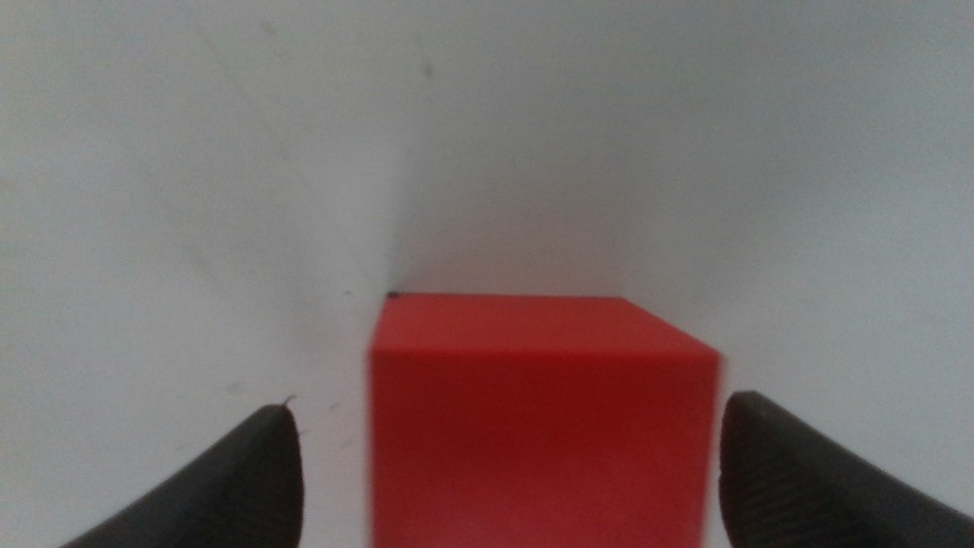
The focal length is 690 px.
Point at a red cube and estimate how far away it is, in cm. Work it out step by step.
Pixel: (542, 419)
Edges: (372, 420), (714, 420)
Size in the image = 714 − 372 = 342 px
Actual size ≈ 5.8 cm
Depth = focal length × actual size ÷ size in the image = 690 × 5.8 ÷ 342 = 11.7 cm
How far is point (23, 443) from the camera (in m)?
0.144
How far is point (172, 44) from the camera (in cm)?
13.4
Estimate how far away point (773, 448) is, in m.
0.098
